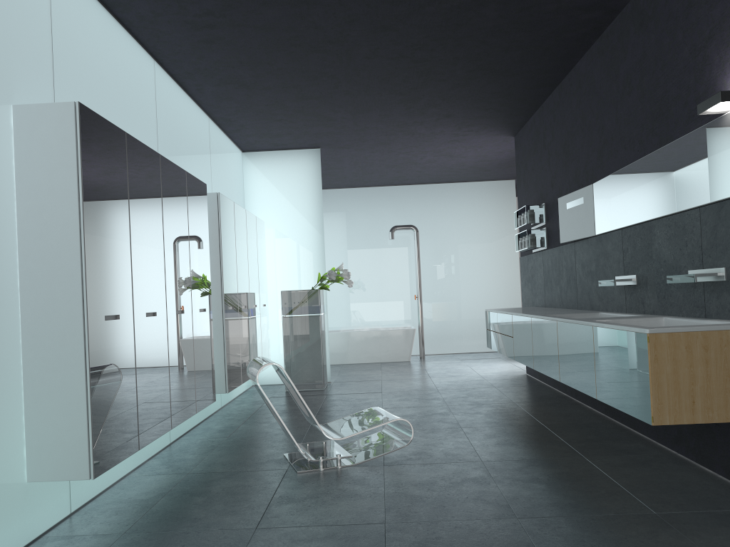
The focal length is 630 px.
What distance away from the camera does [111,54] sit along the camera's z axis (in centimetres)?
519

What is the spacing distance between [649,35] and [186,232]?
4.23 metres

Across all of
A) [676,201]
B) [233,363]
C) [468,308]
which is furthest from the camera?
[468,308]

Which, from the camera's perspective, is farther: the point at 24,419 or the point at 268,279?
the point at 268,279

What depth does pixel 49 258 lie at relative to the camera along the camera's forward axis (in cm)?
370

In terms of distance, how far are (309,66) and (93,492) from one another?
4540mm

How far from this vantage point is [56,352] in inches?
145

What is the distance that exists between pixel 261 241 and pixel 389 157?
3143 millimetres

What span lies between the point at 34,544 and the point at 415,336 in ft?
35.1

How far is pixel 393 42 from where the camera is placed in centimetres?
610

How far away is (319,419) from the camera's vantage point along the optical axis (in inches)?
279

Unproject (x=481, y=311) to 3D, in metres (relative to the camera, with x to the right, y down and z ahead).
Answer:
(2.56, 0.54, 13.90)

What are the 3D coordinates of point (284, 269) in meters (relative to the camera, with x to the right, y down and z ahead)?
(-1.29, -0.28, 10.16)

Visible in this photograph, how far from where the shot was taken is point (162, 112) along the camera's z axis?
6.41 metres

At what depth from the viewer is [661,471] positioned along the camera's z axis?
4.50 m

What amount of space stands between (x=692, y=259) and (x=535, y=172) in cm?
457

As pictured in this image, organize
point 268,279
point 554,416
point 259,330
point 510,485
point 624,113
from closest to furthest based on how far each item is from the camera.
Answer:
point 510,485 → point 624,113 → point 554,416 → point 259,330 → point 268,279

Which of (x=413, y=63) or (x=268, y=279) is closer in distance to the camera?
(x=413, y=63)

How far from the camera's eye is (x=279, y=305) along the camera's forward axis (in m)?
10.2

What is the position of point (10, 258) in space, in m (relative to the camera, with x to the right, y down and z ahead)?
(-2.03, -0.17, 3.62)

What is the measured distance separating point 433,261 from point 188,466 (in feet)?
30.9

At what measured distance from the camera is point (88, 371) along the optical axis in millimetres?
3679

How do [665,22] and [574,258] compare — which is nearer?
[665,22]
